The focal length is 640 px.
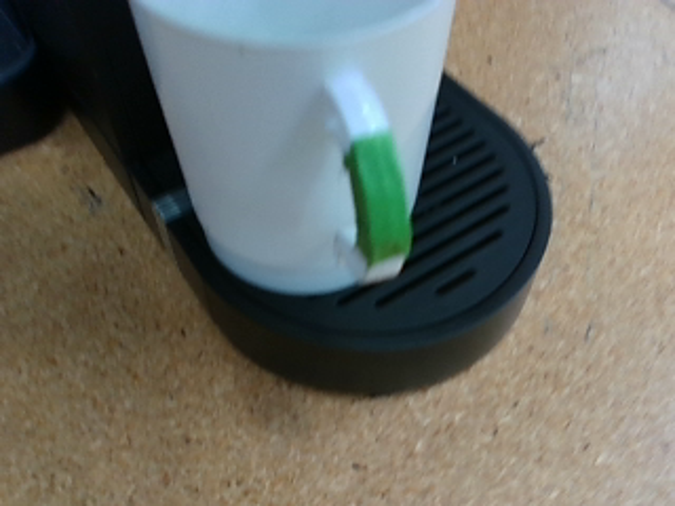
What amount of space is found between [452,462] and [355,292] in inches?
2.20

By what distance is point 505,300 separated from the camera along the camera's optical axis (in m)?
0.182

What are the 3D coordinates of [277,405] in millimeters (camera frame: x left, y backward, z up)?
(21, -194, -46)

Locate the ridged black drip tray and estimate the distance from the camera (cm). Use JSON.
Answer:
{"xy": [475, 232], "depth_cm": 19.7}

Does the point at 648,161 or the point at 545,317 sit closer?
the point at 545,317

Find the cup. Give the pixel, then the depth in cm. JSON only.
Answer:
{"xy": [243, 127], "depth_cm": 13.1}

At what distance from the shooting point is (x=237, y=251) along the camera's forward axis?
0.174 m

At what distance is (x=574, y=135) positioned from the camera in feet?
0.879

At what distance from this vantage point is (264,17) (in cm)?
18.1

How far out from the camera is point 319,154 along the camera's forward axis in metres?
0.135

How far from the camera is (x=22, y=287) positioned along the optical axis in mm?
219

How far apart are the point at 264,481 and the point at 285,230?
2.87 inches

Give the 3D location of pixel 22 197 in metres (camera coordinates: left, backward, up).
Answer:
(0.122, -0.243, 0.021)

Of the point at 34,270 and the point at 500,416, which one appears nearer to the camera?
the point at 500,416

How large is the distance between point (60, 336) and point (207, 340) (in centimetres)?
4.7

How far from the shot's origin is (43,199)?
0.243 meters

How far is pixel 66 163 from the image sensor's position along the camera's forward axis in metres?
0.254

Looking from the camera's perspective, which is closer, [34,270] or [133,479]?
[133,479]

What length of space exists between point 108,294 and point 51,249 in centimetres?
3.0
